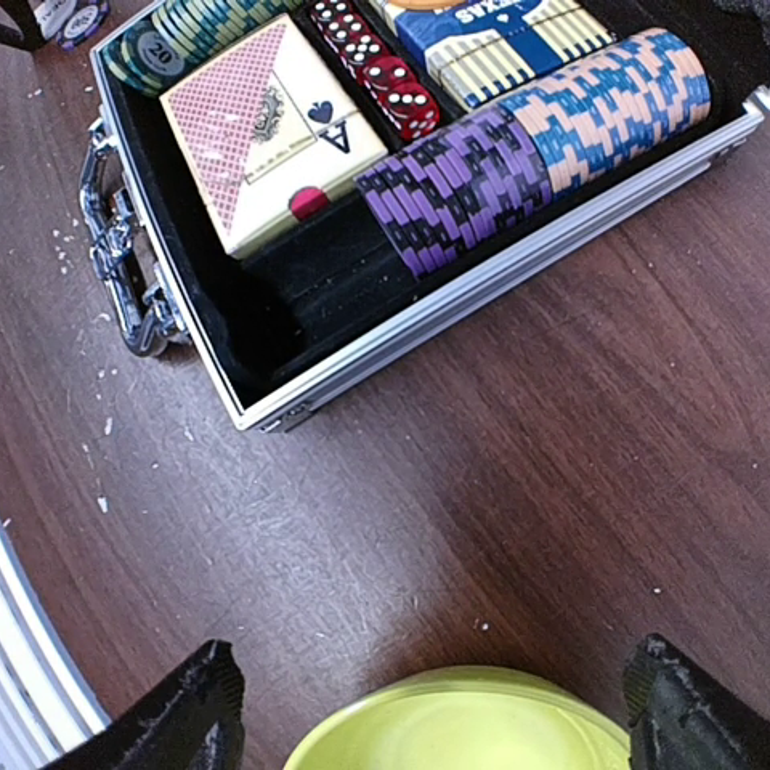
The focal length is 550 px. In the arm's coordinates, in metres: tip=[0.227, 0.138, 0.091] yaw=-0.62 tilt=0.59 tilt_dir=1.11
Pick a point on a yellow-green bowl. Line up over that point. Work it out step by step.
Yellow-green bowl: at (469, 717)
Where the gripper would land: (460, 585)
Gap right in the picture ≈ 0.002 m
Gap up in the picture ≈ -0.050 m
Picture right, in the arm's axes = (cos(yaw), sin(yaw)) = (cos(-0.62), sin(-0.62)) = (0.814, -0.581)
Picture up, in the arm's axes = (-sin(yaw), cos(yaw)) = (0.581, 0.814)
Move = gap right * picture right + gap up * picture up = 0.002 * (0.814, -0.581) + (-0.050) * (0.581, 0.814) = (-0.027, -0.042) m
Target = tip + move = (0.227, 0.138) + (-0.027, -0.042) = (0.200, 0.096) m
Distance to move = sqrt((-0.027)^2 + (-0.042)^2) = 0.050 m
Lined up before the move (within 0.02 m)? 0.050 >= 0.02, so no
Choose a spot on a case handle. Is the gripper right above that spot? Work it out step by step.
Case handle: at (151, 324)
Where the gripper would land: (460, 585)
Gap right in the picture ≈ -0.105 m
Gap up in the picture ≈ 0.090 m
Picture right, in the arm's axes = (cos(yaw), sin(yaw)) = (cos(-0.62), sin(-0.62)) = (0.814, -0.581)
Picture up, in the arm's axes = (-sin(yaw), cos(yaw)) = (0.581, 0.814)
Move = gap right * picture right + gap up * picture up = -0.105 * (0.814, -0.581) + 0.090 * (0.581, 0.814) = (-0.033, 0.134) m
Target = tip + move = (0.227, 0.138) + (-0.033, 0.134) = (0.194, 0.272) m
Distance to move = sqrt((-0.033)^2 + 0.134^2) = 0.138 m
Lined up (within 0.02 m)? 0.138 >= 0.02, so no
